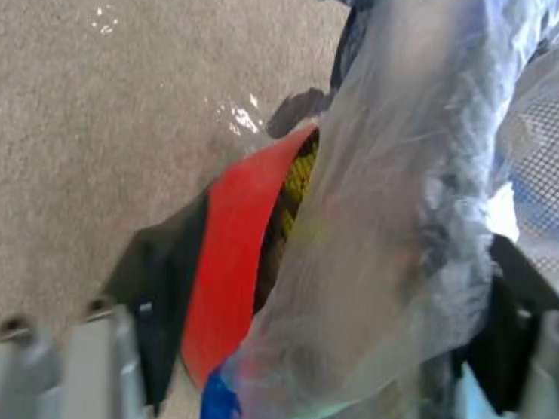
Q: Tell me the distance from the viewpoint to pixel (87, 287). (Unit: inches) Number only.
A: 10.7
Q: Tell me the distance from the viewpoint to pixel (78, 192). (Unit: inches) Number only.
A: 10.6
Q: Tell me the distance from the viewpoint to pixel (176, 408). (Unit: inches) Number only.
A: 12.3
